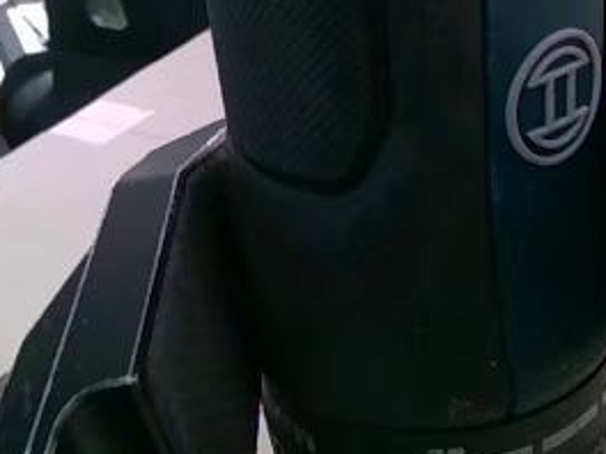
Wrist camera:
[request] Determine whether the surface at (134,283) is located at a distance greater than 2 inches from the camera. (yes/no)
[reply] Yes
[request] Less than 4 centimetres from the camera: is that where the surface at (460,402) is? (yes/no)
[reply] No
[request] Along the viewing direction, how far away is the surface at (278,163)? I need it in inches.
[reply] The depth is 2.9 inches.
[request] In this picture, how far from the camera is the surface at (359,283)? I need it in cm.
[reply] Roughly 7.7 centimetres.
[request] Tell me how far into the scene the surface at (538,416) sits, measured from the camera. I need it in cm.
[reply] It's 8.4 centimetres away.
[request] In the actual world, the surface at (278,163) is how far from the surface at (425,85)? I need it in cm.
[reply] The distance is about 1.5 centimetres.
